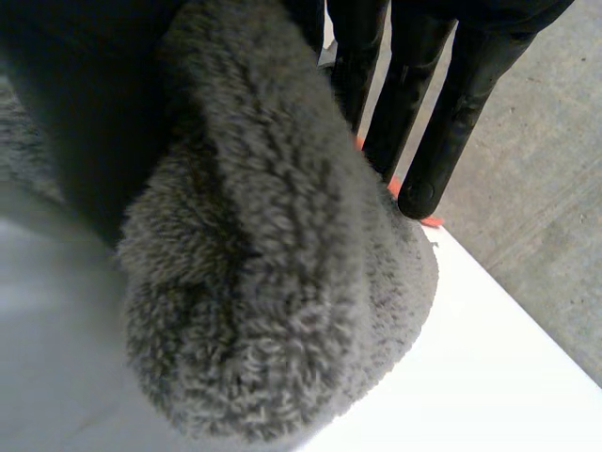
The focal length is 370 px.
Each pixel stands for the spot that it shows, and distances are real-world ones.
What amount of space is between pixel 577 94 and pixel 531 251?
244mm

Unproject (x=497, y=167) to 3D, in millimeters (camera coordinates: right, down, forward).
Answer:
(329, -92, 608)

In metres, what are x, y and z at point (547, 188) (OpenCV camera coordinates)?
(0.381, -0.052, 0.560)

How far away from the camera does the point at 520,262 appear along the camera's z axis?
57.3cm

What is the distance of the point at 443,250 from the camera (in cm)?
49.0

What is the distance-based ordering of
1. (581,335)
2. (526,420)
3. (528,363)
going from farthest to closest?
(581,335) > (528,363) > (526,420)

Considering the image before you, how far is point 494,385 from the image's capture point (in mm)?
252

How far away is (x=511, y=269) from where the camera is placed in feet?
1.90

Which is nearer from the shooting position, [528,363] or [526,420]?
[526,420]

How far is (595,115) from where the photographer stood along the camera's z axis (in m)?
0.53

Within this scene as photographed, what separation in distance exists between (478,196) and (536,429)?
444mm

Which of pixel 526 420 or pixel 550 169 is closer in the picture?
pixel 526 420

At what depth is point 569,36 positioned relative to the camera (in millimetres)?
562

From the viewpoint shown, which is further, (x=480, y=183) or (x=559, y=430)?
(x=480, y=183)

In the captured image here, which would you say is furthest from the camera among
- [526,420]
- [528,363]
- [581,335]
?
[581,335]

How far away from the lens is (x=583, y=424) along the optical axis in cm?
31.6

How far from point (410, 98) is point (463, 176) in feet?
1.89

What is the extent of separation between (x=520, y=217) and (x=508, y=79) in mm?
231

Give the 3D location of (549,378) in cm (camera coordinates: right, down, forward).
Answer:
(24.7, 15.2, 35.9)

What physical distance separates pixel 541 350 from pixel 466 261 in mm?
150

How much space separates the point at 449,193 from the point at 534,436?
473 millimetres

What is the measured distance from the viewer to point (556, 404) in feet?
1.01

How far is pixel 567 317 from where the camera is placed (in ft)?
1.74
